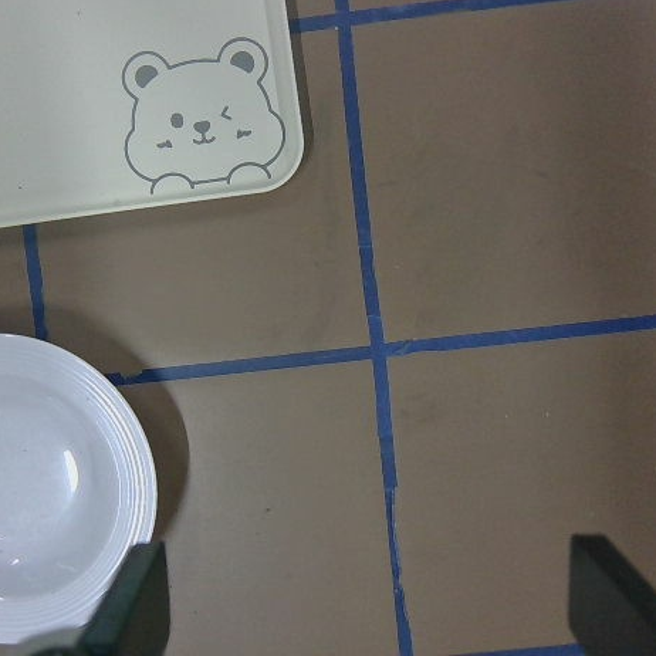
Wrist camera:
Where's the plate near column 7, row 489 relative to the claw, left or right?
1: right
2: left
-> 2: left
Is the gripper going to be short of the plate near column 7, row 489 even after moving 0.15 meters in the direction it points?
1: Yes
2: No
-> 1: Yes
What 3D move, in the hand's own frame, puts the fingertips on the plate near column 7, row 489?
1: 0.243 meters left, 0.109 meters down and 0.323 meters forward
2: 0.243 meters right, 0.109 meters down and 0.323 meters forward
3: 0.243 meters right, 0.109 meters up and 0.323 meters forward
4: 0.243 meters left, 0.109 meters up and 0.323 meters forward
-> 1: 0.243 meters left, 0.109 meters down and 0.323 meters forward
